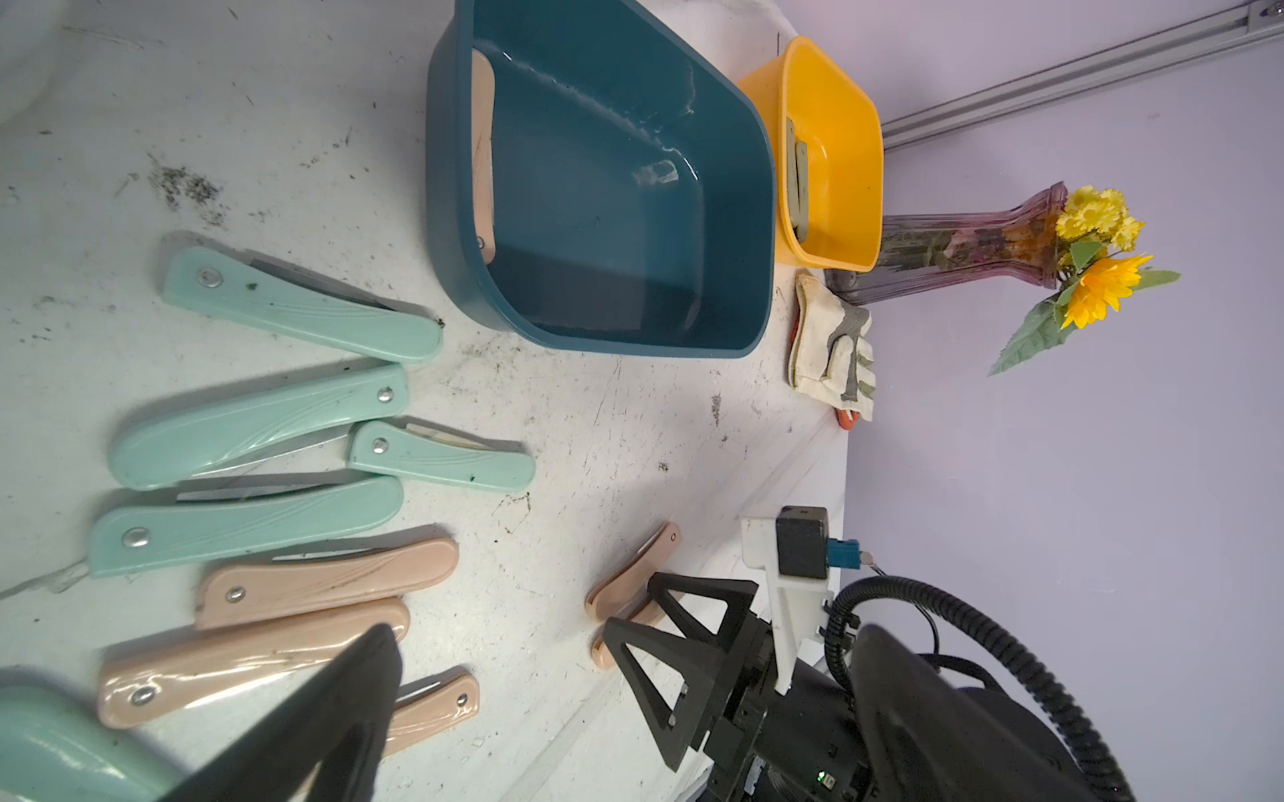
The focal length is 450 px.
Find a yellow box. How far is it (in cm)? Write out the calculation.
Location: (800, 87)
Endpoints: (795, 39), (845, 269)
Apparent size = √((845 - 795)² + (269 - 39)²) = 235 px
Physical size ≈ 22.6 cm
Distance from the camera = focal length × physical size / apparent size = 450 × 22.6 / 235 = 43.3 cm
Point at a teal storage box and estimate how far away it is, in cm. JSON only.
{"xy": [630, 148], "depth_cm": 31.8}
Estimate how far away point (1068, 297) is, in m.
0.417
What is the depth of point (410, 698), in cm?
22.6
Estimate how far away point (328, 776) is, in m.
0.077
